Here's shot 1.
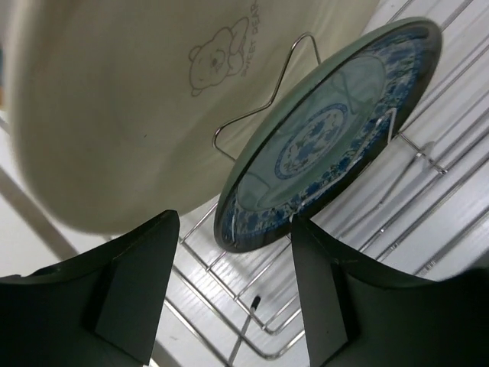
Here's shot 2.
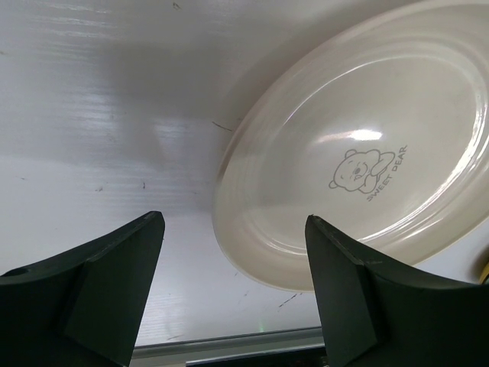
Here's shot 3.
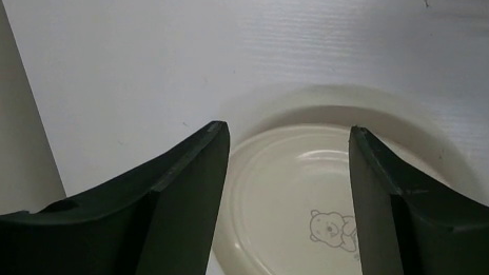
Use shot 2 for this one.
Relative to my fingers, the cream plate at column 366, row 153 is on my right.
